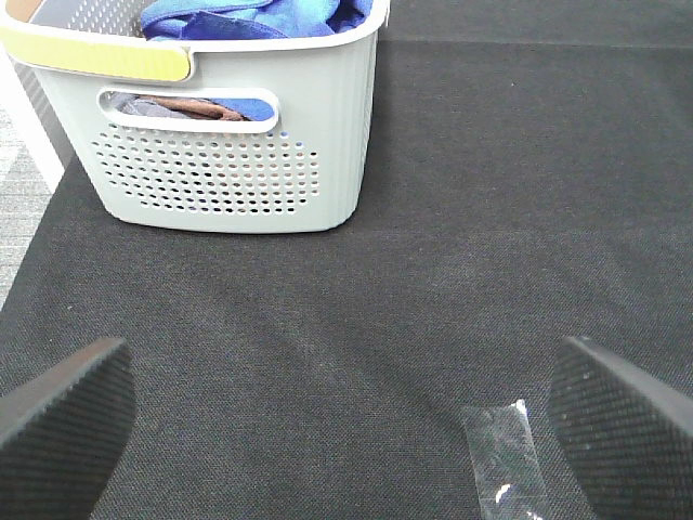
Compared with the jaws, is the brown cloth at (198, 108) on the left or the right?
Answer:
left
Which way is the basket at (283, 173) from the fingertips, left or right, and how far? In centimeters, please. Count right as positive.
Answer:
-4.3
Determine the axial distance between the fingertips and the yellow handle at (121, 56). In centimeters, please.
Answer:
24.4
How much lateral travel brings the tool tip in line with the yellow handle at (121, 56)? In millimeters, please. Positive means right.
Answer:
-131
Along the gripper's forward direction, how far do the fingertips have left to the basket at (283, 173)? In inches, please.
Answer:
11.9
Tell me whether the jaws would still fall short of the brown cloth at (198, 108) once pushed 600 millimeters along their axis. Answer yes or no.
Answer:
no
